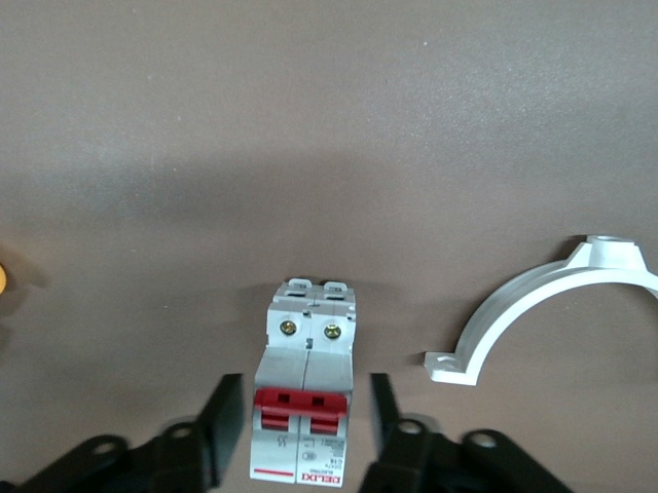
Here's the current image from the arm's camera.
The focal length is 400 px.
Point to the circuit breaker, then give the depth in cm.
x=305, y=401, 13.8 centimetres

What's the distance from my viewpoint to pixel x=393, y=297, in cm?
19.9 centimetres

